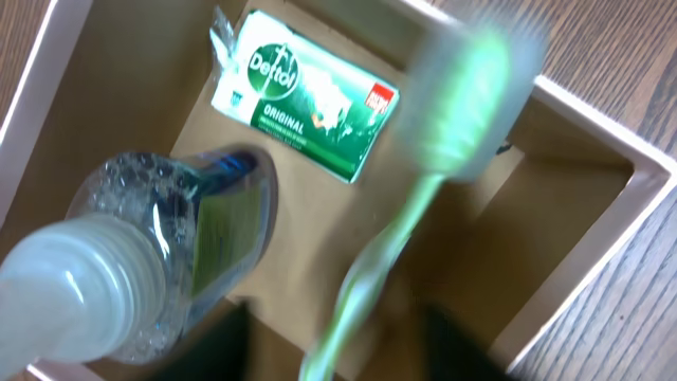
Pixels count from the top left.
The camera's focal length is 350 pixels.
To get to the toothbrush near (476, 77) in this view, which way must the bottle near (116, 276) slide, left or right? right
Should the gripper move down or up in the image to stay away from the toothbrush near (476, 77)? down
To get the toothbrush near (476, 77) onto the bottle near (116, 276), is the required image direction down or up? down
